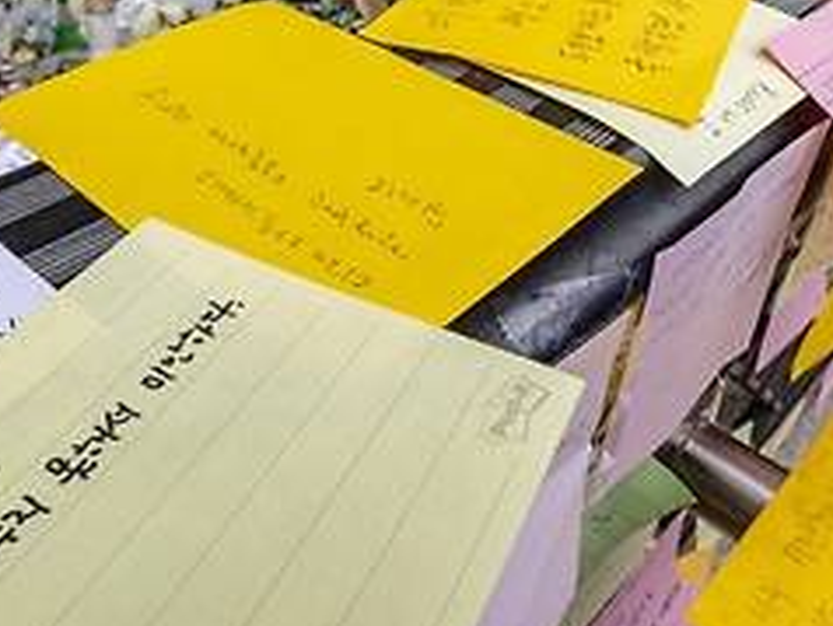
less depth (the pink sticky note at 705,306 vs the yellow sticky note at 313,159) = the yellow sticky note
